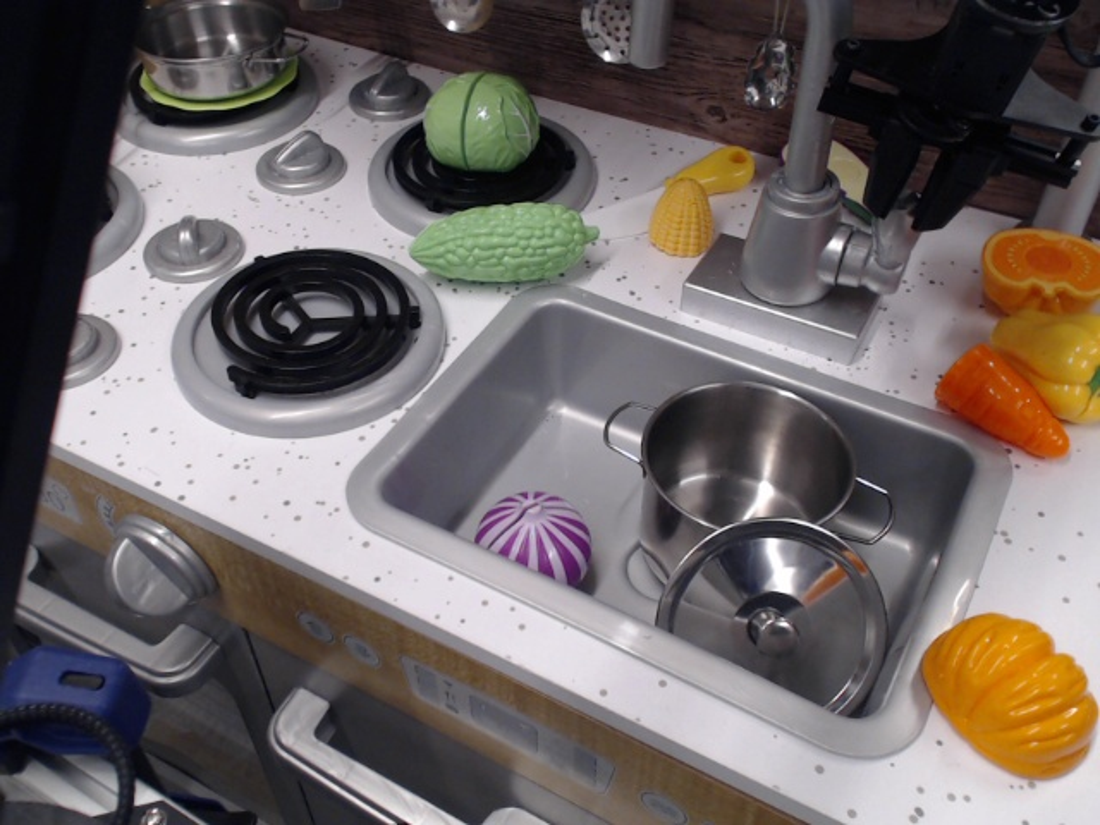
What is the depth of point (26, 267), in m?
0.128
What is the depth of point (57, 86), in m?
0.119
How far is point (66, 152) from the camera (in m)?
0.124
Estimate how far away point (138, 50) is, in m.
0.124
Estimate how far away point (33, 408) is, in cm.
13.8
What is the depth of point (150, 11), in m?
0.122
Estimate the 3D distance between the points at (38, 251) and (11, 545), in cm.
4.5
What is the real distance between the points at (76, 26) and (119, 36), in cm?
0.5
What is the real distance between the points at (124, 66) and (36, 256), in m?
0.026
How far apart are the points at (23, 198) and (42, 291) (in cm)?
1.3
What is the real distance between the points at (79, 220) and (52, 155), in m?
0.009
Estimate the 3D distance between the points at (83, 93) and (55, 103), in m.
0.003
